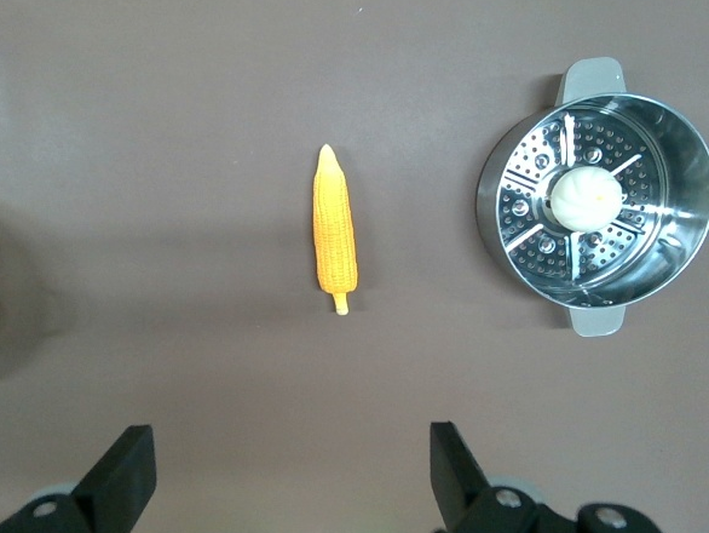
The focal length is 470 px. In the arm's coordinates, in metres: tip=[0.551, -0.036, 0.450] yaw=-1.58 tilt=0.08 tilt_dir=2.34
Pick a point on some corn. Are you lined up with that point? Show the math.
Corn: pixel (334, 228)
Spot straight below the gripper: (331, 251)
Error right in the image ≈ 0.004 m
Error up in the image ≈ 0.028 m
Image right, in the arm's axes = (cos(yaw), sin(yaw)) = (cos(-1.58), sin(-1.58)) = (-0.009, -1.000)
Image up, in the arm's axes = (-sin(yaw), cos(yaw)) = (1.000, -0.009)
Move = error right × image right + error up × image up = 0.004 × (-0.009, -1.000) + 0.028 × (1.000, -0.009) = (0.028, -0.004) m
Goal = tip + move = (0.551, -0.036) + (0.028, -0.004) = (0.579, -0.040) m
Distance to move = √(0.028² + (-0.004)²) = 0.028 m
Lined up (within 0.02 m)? 0.028 ≥ 0.02, so no
